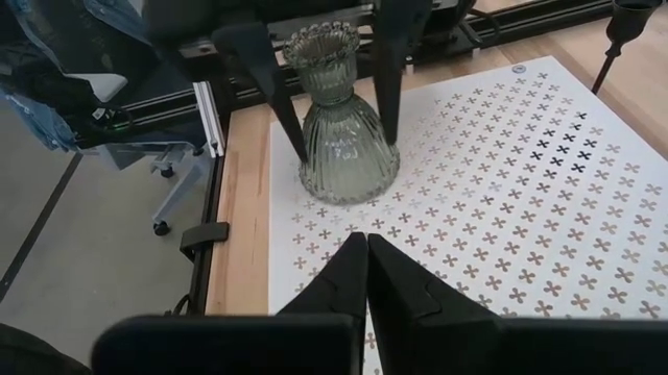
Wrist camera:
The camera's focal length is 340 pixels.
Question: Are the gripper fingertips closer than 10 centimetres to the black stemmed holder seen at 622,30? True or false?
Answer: false

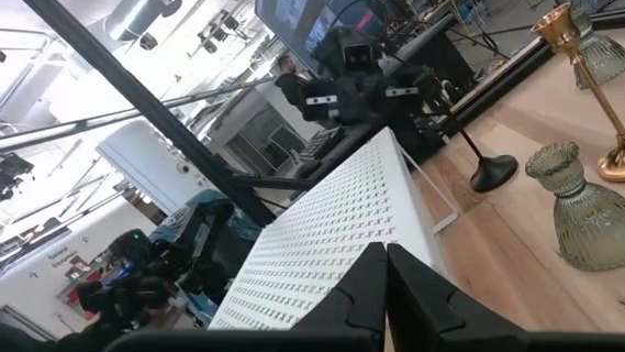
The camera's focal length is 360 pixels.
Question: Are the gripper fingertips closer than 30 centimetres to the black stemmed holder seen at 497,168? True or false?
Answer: false

